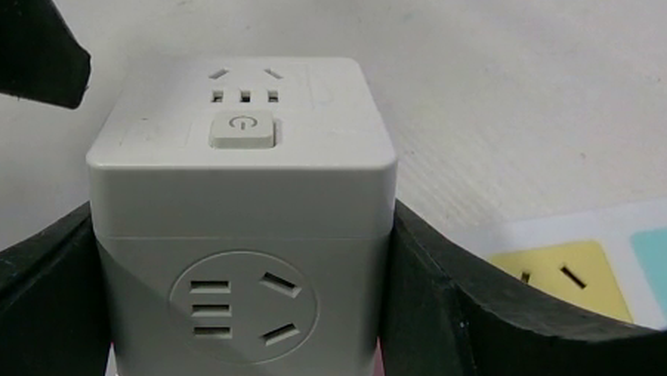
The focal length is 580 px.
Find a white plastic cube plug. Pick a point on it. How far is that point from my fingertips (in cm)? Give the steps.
Where the fingertips would meet: at (246, 204), depth ~ 14.9 cm
White plastic cube plug: at (241, 150), depth ~ 10.9 cm
Ahead = object depth - fingertip depth = 10.9 - 14.9 = -4.0 cm
Right of the fingertips ~ 0.0 cm
Down from the fingertips ~ -1.5 cm
Straight-line distance = sqrt(ahead**2 + right**2 + down**2) = sqrt((-4.0)**2 + 0.0**2 + (-1.5)**2) = 4.3 cm
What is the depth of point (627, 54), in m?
0.234
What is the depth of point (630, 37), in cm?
23.8
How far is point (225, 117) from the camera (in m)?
0.116
